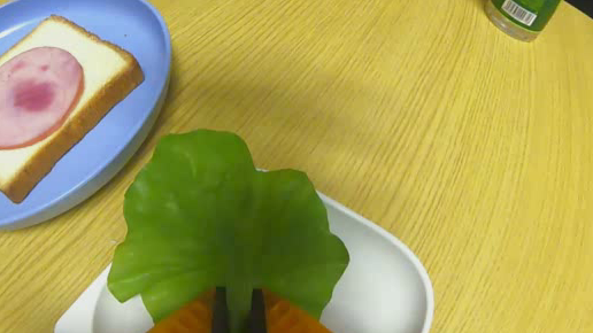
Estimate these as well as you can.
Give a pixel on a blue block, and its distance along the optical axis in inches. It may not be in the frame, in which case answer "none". none
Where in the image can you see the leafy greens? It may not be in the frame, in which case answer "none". (222, 222)
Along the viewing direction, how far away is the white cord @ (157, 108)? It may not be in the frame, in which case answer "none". none
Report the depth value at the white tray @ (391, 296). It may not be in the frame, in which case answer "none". 7 inches
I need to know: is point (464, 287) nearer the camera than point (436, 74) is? yes
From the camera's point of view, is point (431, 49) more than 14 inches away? no
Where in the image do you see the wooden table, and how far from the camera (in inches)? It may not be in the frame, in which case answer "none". (420, 90), 9 inches
